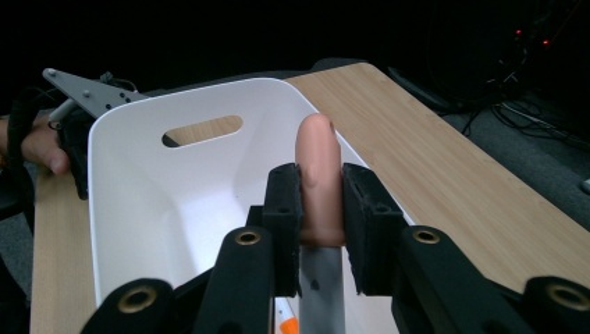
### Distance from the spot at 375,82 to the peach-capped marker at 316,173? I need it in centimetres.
53.2

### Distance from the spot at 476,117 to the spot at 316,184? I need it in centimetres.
189.6

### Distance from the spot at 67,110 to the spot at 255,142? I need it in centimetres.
18.5

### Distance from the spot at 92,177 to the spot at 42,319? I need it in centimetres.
17.8

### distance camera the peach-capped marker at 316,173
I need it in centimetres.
10.7

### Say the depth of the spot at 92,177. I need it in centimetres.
19.9

